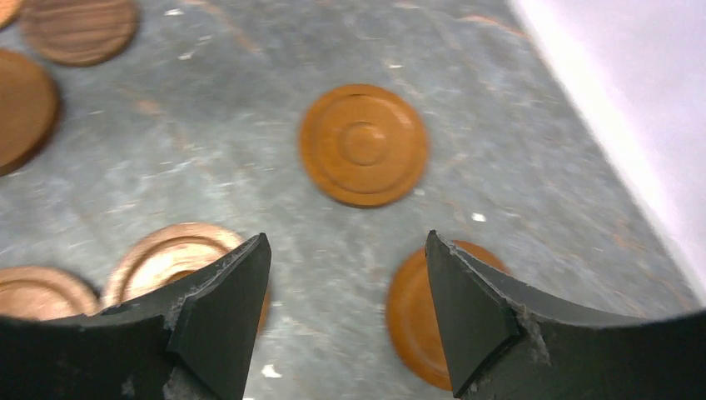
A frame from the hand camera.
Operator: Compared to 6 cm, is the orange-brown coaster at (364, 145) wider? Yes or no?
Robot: Yes.
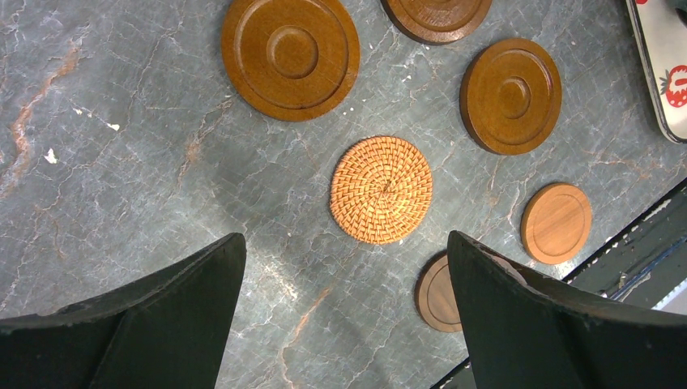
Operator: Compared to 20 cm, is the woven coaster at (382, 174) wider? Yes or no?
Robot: No.
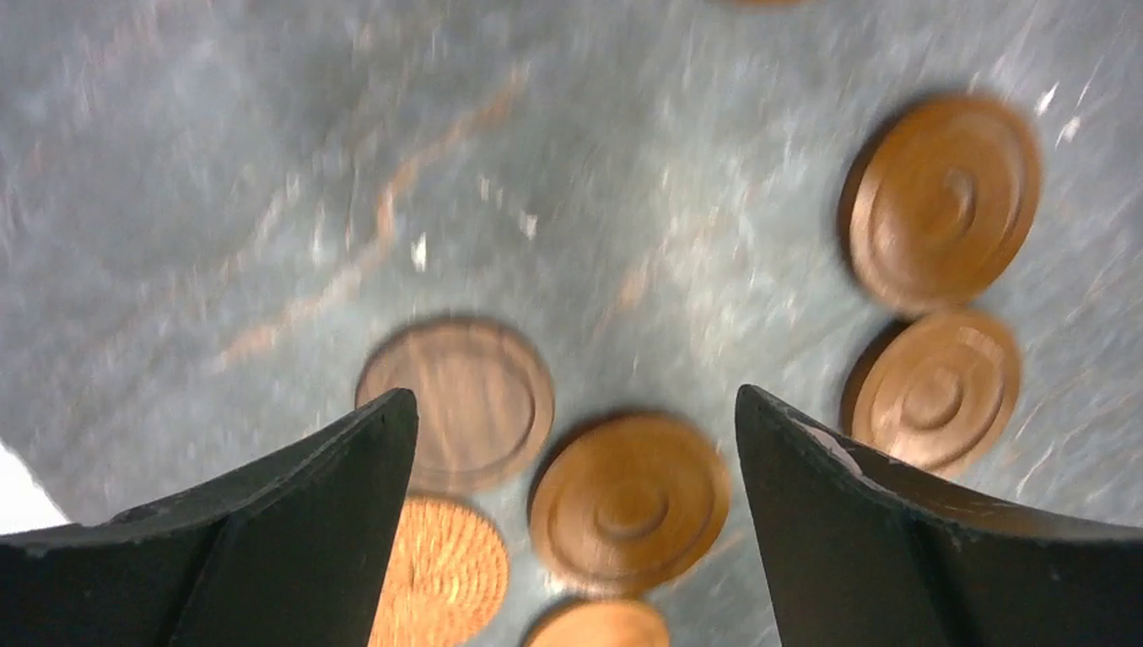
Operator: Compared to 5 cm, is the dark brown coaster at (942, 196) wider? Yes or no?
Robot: Yes.
